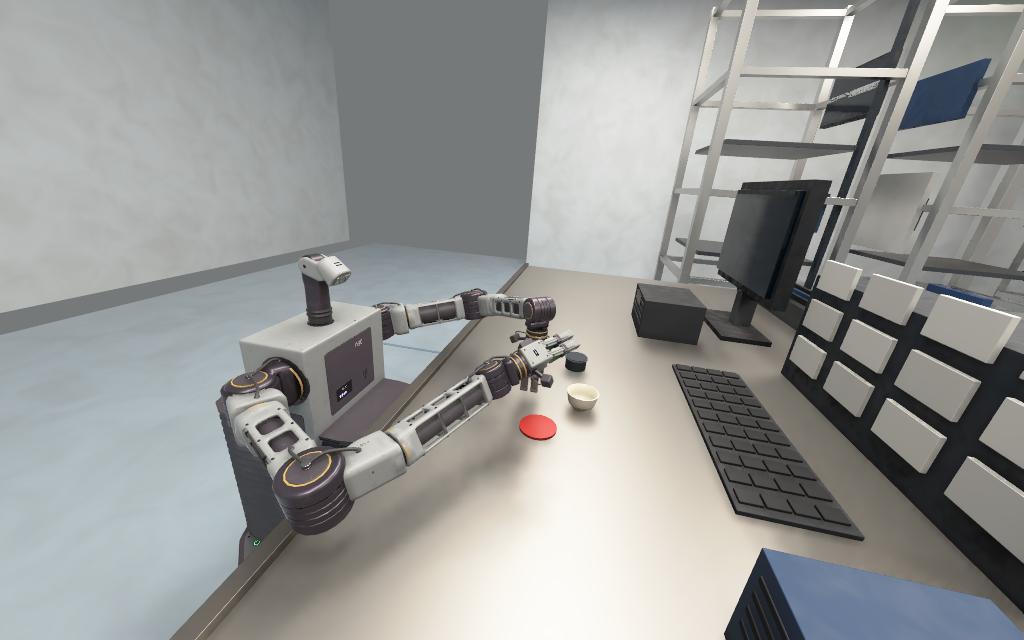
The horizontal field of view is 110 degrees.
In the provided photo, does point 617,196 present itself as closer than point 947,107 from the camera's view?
No

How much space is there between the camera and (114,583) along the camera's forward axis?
1266mm

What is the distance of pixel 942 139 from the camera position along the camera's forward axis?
4.801m

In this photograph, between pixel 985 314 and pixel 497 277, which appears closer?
pixel 985 314

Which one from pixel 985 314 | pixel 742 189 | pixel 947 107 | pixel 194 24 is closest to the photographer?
pixel 985 314

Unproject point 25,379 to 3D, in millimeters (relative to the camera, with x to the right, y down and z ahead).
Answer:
(-3152, 385, 2336)

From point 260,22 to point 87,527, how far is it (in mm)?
6627

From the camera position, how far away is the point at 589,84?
5.432 metres

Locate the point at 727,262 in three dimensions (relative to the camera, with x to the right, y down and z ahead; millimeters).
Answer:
(1171, -313, 1960)

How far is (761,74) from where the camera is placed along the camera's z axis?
8.168 feet

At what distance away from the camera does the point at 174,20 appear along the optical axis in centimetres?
418.6

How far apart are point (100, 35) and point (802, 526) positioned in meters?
6.409

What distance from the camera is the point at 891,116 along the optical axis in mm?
2413

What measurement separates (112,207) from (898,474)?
6242 mm

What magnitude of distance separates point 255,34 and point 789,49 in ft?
24.259

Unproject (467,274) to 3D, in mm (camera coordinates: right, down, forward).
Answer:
(-707, -723, 5728)

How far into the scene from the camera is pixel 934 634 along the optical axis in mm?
406

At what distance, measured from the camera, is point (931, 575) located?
67.5 cm

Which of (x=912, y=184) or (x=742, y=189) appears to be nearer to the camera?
(x=742, y=189)

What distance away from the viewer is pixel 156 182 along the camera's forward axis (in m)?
4.235

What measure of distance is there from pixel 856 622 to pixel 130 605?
6.397 ft

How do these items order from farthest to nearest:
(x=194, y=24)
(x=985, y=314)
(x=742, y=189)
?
1. (x=194, y=24)
2. (x=742, y=189)
3. (x=985, y=314)
